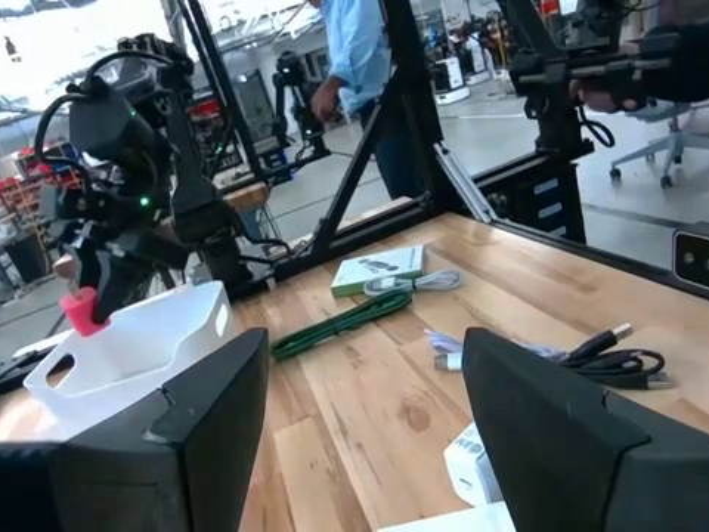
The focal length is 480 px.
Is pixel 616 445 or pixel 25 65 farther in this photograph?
pixel 25 65

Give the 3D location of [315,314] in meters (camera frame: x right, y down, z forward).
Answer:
(-0.049, 0.060, 0.594)

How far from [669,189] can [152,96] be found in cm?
308.5

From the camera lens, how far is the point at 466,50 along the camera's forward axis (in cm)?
441.9

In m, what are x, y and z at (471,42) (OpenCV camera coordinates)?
(1.066, -2.040, 4.411)

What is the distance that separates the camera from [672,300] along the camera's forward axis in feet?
1.383

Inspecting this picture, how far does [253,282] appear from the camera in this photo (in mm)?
714

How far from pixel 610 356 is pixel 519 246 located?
0.928 ft

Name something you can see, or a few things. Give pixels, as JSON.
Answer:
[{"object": "red-pink cube plug", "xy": [80, 309]}]

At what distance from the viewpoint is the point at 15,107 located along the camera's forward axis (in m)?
3.927

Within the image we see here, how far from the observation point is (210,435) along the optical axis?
0.217 feet

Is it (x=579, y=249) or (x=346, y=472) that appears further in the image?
(x=579, y=249)

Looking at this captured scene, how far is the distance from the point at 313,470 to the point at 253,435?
290mm

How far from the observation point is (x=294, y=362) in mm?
503

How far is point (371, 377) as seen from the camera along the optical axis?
0.437 meters

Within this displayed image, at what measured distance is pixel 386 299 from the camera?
1.825 ft

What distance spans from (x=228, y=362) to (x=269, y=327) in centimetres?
52.2

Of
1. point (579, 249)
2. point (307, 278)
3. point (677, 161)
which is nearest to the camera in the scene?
point (579, 249)
